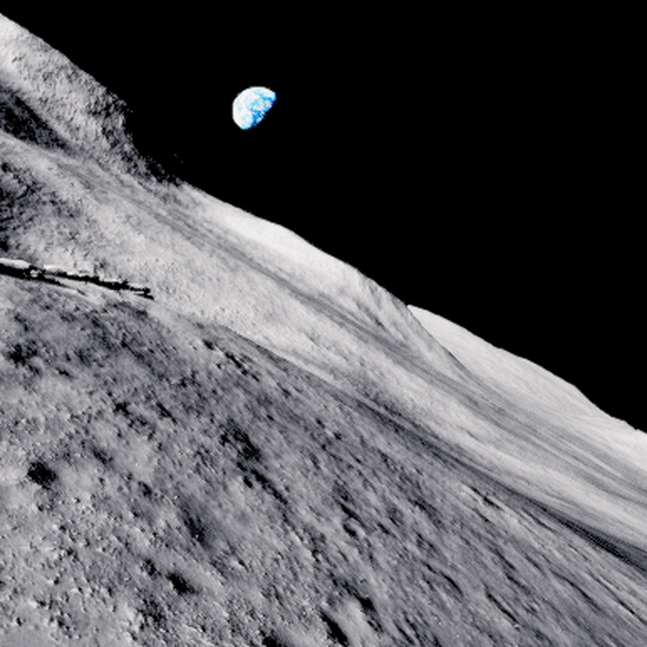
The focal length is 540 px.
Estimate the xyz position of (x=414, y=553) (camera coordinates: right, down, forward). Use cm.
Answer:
(185, 455, 1032)

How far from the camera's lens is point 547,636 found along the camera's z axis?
9.59 metres

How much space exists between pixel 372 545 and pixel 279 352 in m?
64.3

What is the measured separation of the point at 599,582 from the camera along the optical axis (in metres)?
15.1

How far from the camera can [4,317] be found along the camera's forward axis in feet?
39.4

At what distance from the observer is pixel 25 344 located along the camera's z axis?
36.4 ft

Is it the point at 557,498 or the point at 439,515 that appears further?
the point at 557,498

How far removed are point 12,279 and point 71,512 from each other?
1294 centimetres

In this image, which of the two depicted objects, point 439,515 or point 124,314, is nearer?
point 439,515

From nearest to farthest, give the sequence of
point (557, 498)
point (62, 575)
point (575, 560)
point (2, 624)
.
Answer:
point (2, 624)
point (62, 575)
point (575, 560)
point (557, 498)

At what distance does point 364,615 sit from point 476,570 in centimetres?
480

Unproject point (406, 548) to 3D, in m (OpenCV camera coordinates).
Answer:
(1.69, 4.46, 10.36)

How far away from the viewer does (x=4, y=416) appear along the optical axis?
7.95 m

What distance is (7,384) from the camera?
900 cm

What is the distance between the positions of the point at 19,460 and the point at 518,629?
27.9 ft

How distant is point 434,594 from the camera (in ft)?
29.6

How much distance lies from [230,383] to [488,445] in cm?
6926

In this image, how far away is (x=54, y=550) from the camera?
5.80m

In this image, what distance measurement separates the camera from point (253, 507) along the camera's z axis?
894 centimetres

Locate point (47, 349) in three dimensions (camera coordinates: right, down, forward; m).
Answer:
(-5.43, 0.56, 11.41)

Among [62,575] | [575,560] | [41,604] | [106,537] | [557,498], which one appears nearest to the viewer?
[41,604]

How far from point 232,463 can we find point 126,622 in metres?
5.00
